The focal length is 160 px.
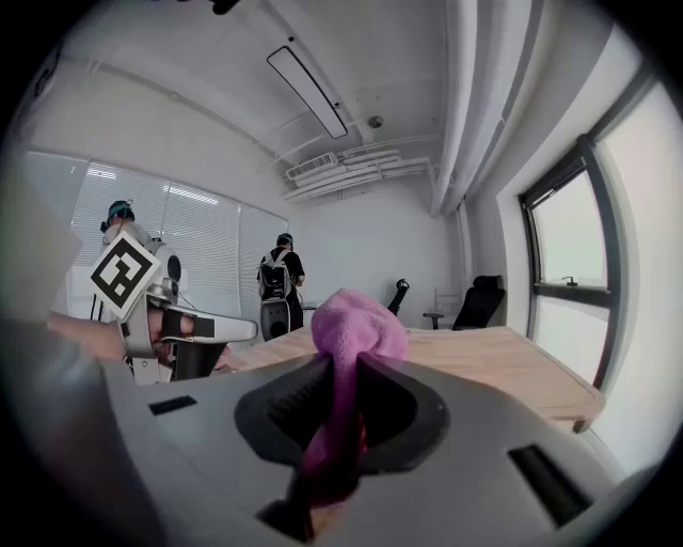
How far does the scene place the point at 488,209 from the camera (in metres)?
1.346

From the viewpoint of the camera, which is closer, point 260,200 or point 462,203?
point 462,203

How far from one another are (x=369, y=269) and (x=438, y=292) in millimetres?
1159

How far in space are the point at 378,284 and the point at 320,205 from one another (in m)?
1.980

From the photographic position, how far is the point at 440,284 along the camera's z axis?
228.1cm

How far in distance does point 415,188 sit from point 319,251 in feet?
6.870

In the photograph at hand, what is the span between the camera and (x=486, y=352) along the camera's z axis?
52.4 centimetres

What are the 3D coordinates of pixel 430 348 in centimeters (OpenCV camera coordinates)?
(39.1, 33.6, 65.4)

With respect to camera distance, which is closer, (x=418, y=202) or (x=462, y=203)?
(x=462, y=203)

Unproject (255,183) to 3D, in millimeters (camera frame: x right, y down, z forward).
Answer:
(-1561, -1610, 2397)

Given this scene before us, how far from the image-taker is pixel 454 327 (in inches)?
61.74

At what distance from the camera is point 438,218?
2.297 metres

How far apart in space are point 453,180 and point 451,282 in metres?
1.507

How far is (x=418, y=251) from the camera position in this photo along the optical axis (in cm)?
242.5

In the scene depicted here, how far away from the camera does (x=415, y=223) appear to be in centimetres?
244.6

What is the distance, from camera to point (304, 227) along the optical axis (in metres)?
3.299

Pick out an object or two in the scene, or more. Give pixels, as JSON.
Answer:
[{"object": "cloth", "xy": [353, 354]}]

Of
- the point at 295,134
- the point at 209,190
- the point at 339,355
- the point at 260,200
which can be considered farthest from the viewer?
the point at 260,200
